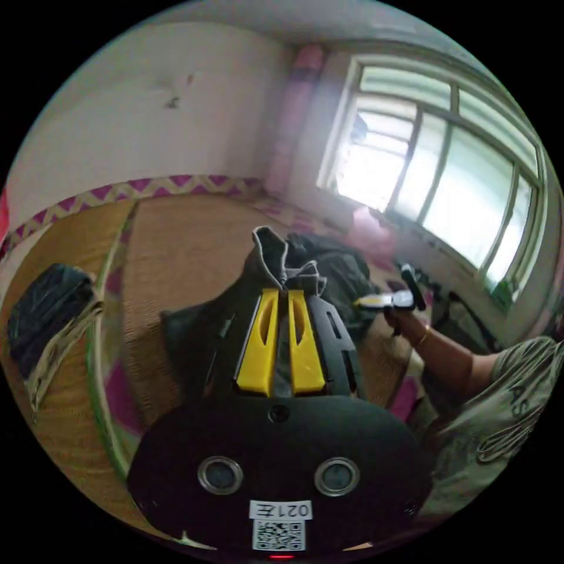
Question: What depth would a depth sensor at the camera report for the spot at (x=402, y=346)? Use mm.
Answer: 531 millimetres or so.

Question: Depth estimate for the spot at (x=164, y=305), please. Use mm.
Answer: The spot at (x=164, y=305) sits about 371 millimetres away.

Question: How far does the camera sit from the spot at (x=332, y=191)? Use mm.
Answer: Maybe 1609 millimetres.

Question: What depth does the camera see the spot at (x=200, y=170) at? Use mm.
Answer: 1535 millimetres or so.

Question: Determine whether the spot at (x=363, y=338) or the spot at (x=185, y=187) is closer to the camera.
Answer: The spot at (x=363, y=338) is nearer.

Question: Distance of the spot at (x=173, y=304) from the lens? Use mm.
Answer: Somewhere near 385 millimetres.

Question: What distance separates the spot at (x=402, y=346) from the spot at (x=332, y=191)? Use mm.
Answer: Just about 1668 millimetres.

